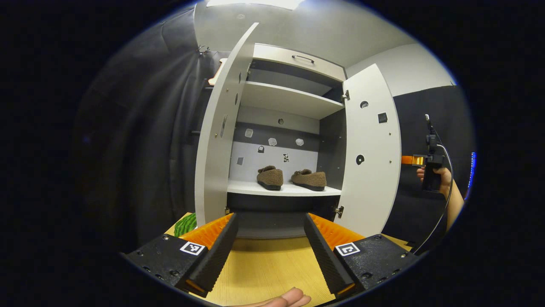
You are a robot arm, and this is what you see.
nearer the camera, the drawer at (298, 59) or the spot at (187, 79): the drawer at (298, 59)
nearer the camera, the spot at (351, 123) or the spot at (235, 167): the spot at (351, 123)
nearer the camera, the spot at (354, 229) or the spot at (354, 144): the spot at (354, 229)
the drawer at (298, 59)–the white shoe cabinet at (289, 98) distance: 23.4 centimeters
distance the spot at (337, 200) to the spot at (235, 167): 52.3 centimeters
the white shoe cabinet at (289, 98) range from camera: 55.1 centimeters
